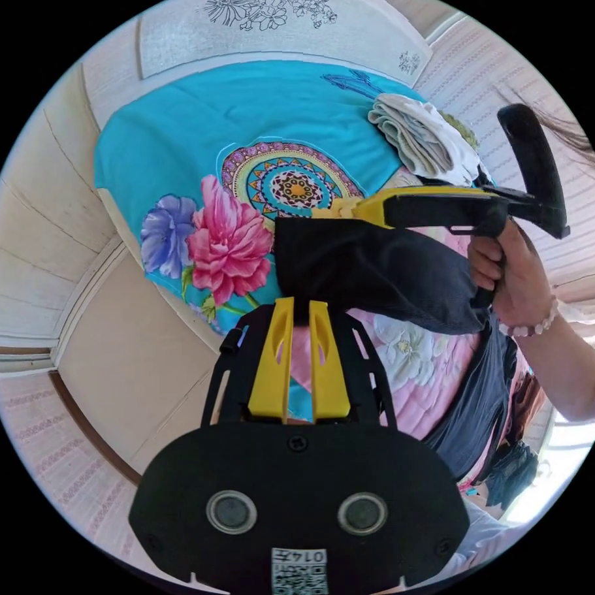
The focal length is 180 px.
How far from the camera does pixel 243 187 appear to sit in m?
0.204

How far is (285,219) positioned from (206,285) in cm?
12.0

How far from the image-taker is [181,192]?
0.590 ft

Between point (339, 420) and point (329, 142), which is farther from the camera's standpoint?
point (329, 142)

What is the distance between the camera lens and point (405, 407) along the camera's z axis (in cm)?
23.0

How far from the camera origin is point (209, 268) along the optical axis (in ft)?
0.622

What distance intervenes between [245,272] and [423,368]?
0.297 m

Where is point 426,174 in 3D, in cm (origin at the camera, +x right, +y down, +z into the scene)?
(28.7, -28.1, 29.4)

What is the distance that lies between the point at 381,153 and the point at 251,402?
1.538 feet

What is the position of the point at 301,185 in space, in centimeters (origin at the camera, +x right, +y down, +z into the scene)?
(0.4, -15.7, 23.0)

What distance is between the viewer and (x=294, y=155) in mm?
232

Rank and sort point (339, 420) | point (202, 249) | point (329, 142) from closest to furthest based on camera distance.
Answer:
point (339, 420), point (202, 249), point (329, 142)

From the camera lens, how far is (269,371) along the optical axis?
75 mm

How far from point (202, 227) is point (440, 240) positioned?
0.423m

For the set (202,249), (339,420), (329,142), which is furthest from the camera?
(329,142)

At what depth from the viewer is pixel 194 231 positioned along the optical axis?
0.609ft

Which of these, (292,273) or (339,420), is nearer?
(339,420)

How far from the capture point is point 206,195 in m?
0.162

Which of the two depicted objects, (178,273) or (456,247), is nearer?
(178,273)

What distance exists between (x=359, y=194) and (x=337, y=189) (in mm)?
39

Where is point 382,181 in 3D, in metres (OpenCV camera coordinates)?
(0.156, -0.218, 0.281)

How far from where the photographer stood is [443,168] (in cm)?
26.2

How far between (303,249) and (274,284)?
5.3 cm
